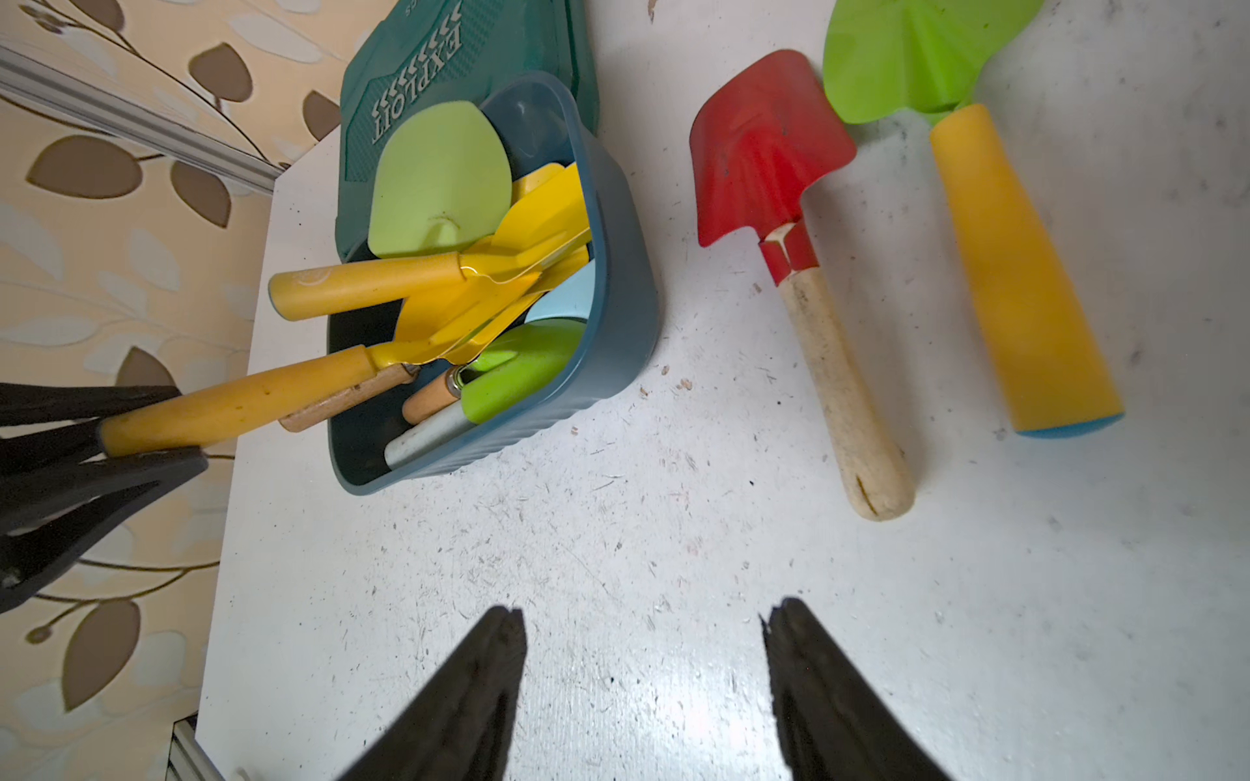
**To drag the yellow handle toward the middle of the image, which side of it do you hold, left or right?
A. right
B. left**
B. left

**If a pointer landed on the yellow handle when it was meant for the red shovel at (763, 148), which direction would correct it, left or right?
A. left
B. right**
A. left

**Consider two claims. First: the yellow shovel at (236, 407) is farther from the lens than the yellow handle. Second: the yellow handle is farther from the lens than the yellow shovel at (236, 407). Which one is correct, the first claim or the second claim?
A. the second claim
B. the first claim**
B. the first claim

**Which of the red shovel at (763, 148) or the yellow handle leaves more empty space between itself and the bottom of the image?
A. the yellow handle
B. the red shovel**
B. the red shovel

